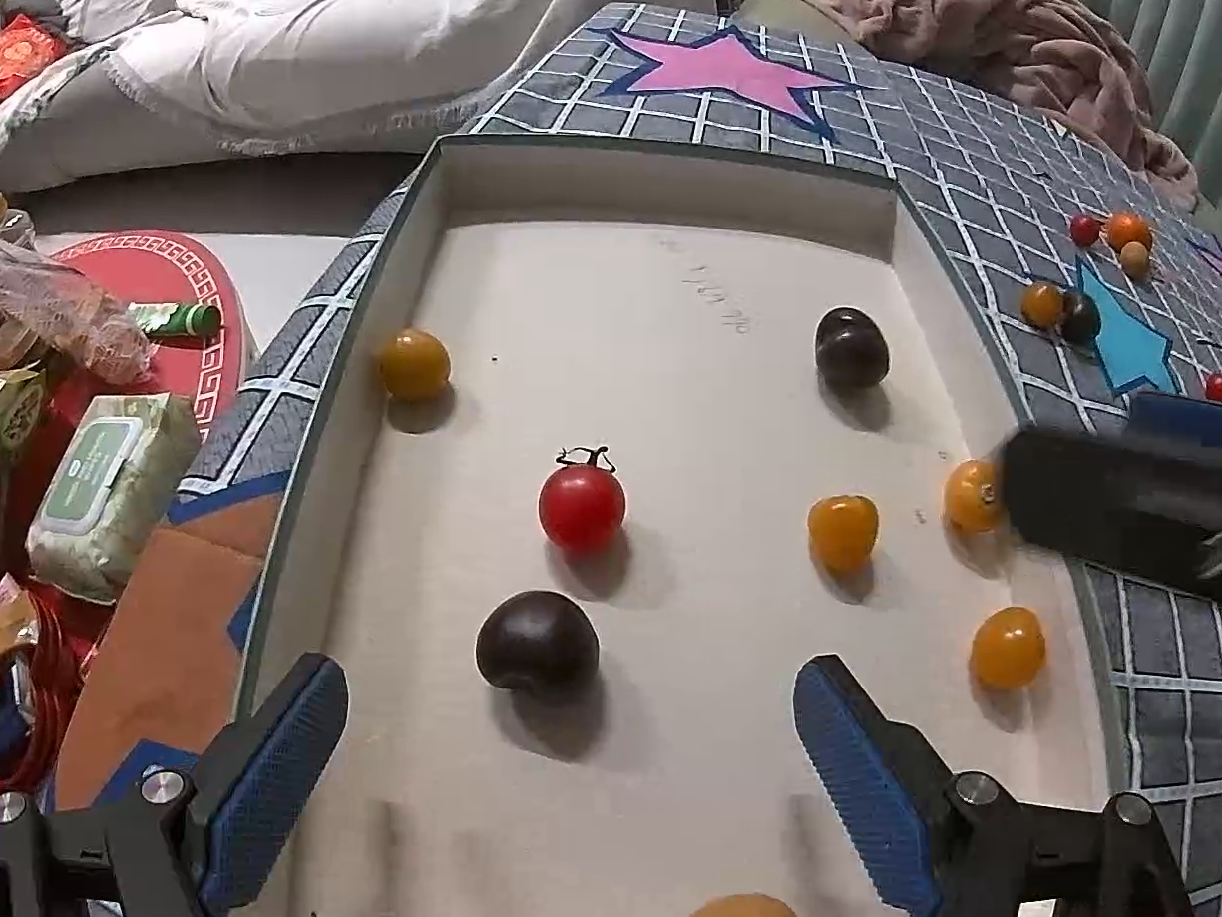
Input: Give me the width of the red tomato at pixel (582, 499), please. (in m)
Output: 0.022 m
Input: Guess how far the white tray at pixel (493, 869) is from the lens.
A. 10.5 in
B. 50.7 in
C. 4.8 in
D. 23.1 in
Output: C.
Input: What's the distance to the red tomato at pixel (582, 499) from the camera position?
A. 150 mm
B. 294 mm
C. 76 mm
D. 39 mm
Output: A.
